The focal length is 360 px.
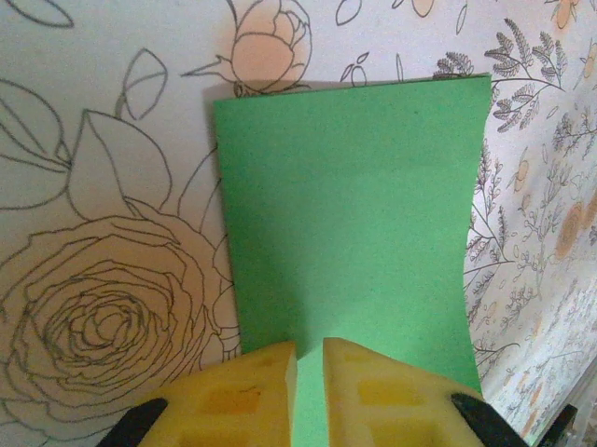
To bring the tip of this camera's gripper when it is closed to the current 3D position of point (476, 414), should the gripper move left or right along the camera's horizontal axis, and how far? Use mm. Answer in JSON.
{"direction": "right", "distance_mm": 26}

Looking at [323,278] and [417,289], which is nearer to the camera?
[323,278]

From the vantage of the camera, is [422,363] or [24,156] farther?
[422,363]

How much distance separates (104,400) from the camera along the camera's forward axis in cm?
6.5

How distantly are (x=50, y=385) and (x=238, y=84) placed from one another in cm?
6.0

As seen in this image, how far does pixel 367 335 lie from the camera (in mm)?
113

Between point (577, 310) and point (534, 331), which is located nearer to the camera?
point (534, 331)

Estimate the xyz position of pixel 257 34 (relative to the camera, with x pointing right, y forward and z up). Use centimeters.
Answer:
(-0.8, 6.4, 3.4)

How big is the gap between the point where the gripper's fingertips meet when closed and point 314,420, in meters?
0.029

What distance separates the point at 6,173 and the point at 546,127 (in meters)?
0.186

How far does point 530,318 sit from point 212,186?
0.237 metres

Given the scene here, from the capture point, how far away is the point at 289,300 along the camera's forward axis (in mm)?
87

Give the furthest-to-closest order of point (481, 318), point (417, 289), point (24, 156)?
1. point (481, 318)
2. point (417, 289)
3. point (24, 156)

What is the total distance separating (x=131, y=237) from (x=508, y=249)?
167mm

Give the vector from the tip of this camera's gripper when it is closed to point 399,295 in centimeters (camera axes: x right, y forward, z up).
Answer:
(3.0, 2.4, 1.1)

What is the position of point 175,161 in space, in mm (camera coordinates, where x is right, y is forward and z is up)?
(-21, 61, 11)

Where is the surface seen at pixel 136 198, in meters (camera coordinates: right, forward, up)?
(-0.027, 0.059, 0.004)

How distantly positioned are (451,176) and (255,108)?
0.075m

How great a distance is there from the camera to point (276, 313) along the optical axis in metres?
0.086

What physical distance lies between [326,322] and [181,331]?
41 millimetres

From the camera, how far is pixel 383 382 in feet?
0.232

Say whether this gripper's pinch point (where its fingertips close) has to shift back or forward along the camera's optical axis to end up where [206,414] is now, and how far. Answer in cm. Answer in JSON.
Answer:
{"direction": "back", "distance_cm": 3.3}

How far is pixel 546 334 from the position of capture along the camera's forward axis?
10.58 inches

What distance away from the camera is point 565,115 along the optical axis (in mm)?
168

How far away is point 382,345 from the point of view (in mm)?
121

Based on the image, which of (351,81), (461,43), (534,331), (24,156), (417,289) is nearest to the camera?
(24,156)

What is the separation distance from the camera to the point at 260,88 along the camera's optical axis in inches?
2.66
